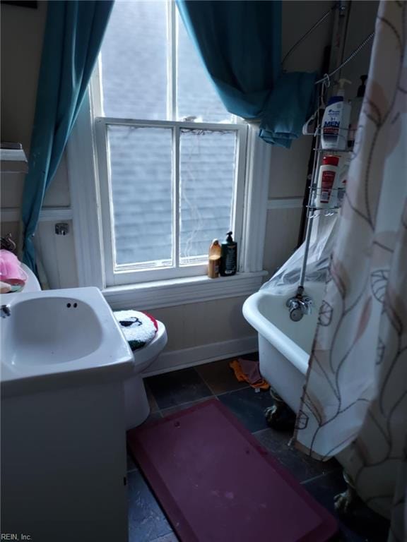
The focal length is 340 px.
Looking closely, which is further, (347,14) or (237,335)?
(237,335)

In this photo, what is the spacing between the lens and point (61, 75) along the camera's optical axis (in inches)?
50.8

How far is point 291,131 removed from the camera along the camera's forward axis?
5.40 feet

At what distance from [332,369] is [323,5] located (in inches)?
70.6

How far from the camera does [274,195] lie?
77.6 inches

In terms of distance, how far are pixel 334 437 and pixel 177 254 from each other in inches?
47.4

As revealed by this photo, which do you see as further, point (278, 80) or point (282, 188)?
point (282, 188)

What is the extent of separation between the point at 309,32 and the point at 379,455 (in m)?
1.83

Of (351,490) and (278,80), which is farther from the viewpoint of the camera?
(278,80)

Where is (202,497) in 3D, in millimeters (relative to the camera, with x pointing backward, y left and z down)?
(-1300, 4, 857)

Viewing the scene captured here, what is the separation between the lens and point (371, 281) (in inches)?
31.5

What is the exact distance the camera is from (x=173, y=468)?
4.63 ft

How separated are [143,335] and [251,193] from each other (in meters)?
0.97

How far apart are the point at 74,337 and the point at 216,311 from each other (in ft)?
3.61

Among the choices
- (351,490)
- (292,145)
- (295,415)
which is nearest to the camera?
(351,490)

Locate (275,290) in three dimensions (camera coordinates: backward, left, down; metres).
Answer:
(-1.72, -0.36, 0.10)

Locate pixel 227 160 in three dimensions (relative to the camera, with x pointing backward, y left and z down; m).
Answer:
(-1.86, -0.13, -0.60)

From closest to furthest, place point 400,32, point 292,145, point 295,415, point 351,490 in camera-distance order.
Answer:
1. point 400,32
2. point 351,490
3. point 295,415
4. point 292,145

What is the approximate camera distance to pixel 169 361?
2010 mm

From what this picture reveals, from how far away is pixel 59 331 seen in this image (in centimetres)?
108

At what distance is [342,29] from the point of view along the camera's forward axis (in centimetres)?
170

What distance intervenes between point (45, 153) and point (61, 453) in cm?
108

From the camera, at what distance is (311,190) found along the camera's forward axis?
5.26 ft
